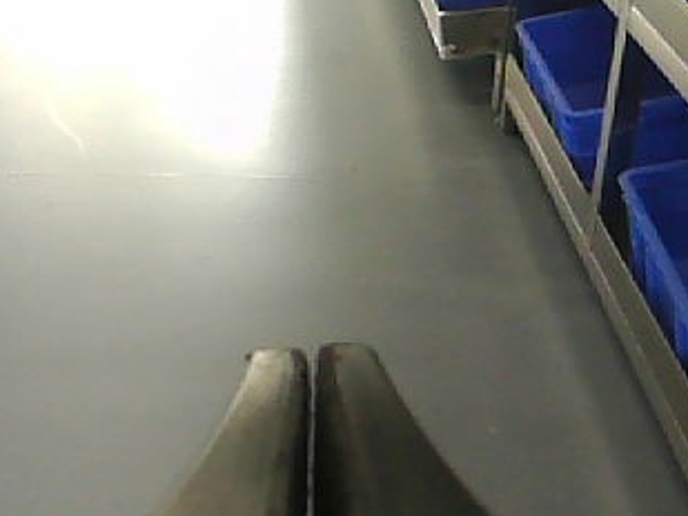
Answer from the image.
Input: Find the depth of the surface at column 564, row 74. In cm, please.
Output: 209.9cm
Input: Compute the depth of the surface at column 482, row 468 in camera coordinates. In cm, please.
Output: 155.3cm
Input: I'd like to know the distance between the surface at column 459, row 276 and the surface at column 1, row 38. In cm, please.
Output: 157.8cm
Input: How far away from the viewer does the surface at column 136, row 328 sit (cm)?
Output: 179.3cm
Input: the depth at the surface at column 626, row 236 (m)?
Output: 1.655m
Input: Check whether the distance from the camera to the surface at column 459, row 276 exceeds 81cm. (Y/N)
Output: Y
